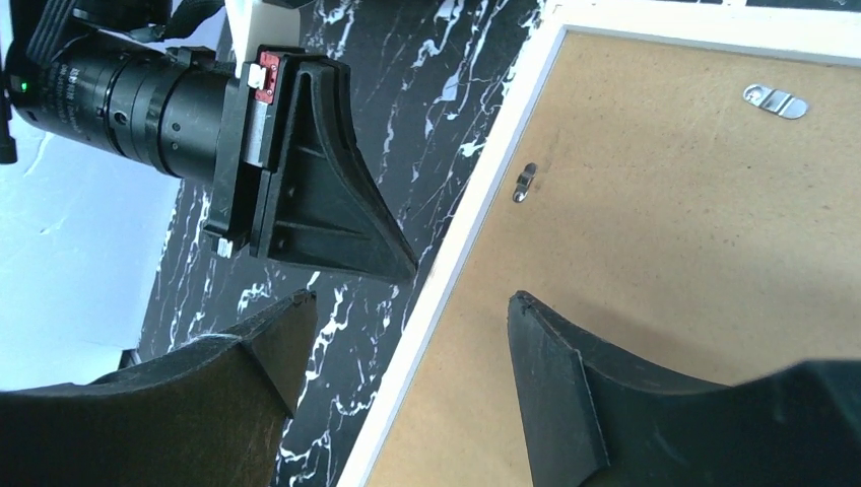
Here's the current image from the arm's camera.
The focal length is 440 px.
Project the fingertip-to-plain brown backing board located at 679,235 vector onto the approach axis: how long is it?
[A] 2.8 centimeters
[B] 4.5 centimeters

[B]

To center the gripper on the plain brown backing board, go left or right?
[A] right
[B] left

[A]

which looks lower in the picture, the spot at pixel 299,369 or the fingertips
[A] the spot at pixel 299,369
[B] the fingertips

[A]

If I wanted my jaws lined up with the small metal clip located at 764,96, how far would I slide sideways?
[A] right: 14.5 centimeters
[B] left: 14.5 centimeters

[A]

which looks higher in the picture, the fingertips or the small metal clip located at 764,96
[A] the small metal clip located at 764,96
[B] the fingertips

[A]

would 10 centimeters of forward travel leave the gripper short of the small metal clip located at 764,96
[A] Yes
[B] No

[B]

